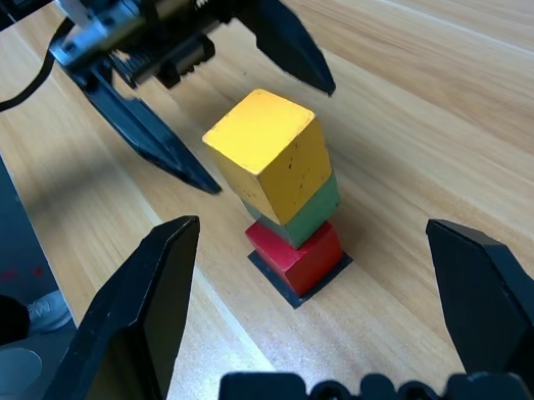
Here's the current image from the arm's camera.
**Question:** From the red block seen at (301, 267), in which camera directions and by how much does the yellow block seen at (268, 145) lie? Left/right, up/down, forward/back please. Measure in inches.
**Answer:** Left by 0.7 inches, up by 2.4 inches and back by 2.2 inches.

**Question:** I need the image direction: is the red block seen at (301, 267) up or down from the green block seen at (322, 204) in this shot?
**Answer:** Down.

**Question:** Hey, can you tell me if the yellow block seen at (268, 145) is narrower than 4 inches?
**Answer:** Yes.

